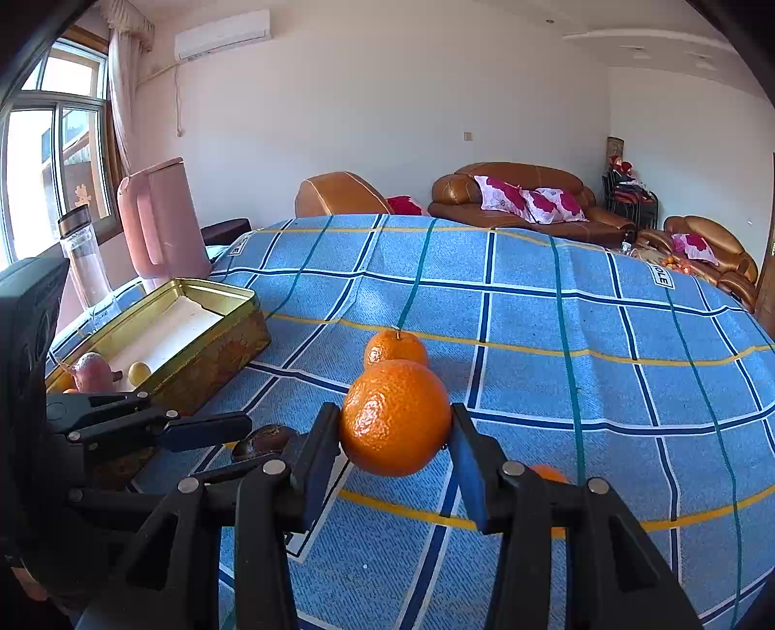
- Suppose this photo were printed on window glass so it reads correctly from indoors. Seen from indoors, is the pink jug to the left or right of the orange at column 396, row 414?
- Left.
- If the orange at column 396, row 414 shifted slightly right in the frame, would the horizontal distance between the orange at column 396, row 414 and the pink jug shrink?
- No.
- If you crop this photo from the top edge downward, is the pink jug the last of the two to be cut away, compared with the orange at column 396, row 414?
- No.
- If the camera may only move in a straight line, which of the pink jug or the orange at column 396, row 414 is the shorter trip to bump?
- The orange.
